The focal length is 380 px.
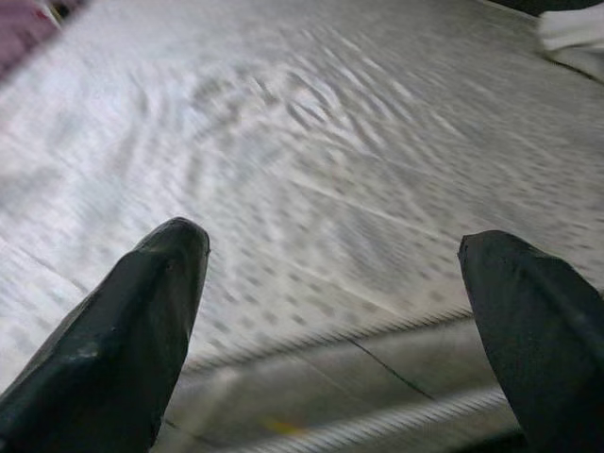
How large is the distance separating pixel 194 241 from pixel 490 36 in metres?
1.14

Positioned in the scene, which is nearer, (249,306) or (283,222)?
(249,306)

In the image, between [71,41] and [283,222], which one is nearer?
[283,222]

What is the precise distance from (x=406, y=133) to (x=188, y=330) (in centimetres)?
47.6

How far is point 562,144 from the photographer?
1.699 ft

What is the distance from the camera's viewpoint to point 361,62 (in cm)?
73.3

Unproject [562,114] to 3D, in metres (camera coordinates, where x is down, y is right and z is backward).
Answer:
(-0.171, 0.411, -0.606)

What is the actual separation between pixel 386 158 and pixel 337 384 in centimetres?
28.0

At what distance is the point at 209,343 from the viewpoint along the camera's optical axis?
256mm

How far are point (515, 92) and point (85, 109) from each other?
2.237ft

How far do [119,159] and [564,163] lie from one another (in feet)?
1.74

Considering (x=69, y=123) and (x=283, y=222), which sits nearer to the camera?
(x=283, y=222)

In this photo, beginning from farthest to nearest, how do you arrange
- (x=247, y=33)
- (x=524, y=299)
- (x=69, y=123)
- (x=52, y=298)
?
(x=247, y=33) > (x=69, y=123) > (x=52, y=298) > (x=524, y=299)

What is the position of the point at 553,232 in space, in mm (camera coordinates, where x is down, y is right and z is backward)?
(9, 242, -369)

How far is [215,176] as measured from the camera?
0.41m

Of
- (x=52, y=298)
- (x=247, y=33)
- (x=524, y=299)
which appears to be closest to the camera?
(x=524, y=299)

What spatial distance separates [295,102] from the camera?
569mm

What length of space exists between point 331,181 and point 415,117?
0.22 metres

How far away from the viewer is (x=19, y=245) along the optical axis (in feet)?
1.03

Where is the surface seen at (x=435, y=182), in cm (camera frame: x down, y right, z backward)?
(-4.4, 14.7, -42.3)

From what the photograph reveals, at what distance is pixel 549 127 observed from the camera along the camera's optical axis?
22.09 inches

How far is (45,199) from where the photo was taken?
0.36 meters

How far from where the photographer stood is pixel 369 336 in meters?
0.27
